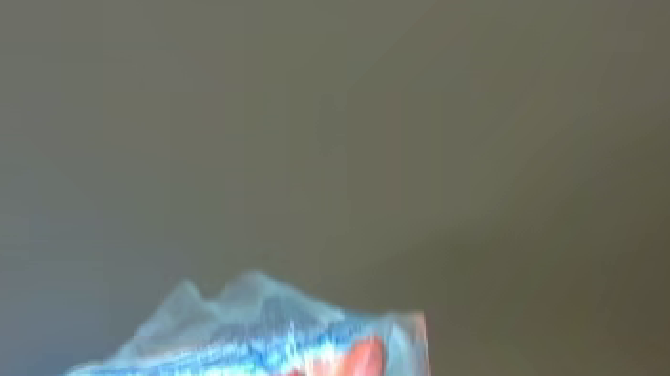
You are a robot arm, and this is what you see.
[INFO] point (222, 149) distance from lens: 198 millimetres
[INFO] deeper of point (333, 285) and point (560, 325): point (560, 325)
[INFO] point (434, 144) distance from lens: 218 millimetres
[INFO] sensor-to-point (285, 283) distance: 230 millimetres
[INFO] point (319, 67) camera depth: 194 millimetres
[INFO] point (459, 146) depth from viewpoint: 221 millimetres
